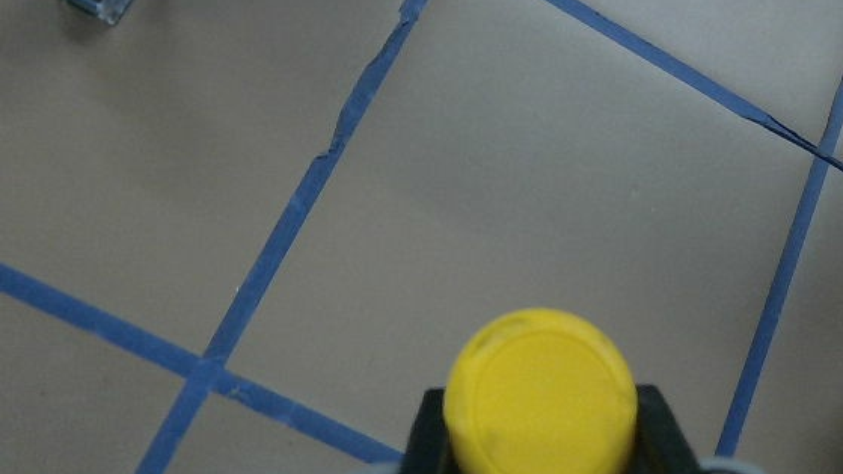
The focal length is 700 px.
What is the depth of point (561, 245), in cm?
35.2
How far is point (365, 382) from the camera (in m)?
0.315
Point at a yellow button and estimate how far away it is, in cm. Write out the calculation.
Pixel: (540, 391)
Endpoints: (444, 415), (635, 415)
Span in the image = 635 - 444 = 191 px
True span ~ 3.9 cm
Depth = focal length * true span / span in the image = 700 * 3.9 / 191 = 14.3 cm
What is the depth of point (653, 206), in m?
0.371
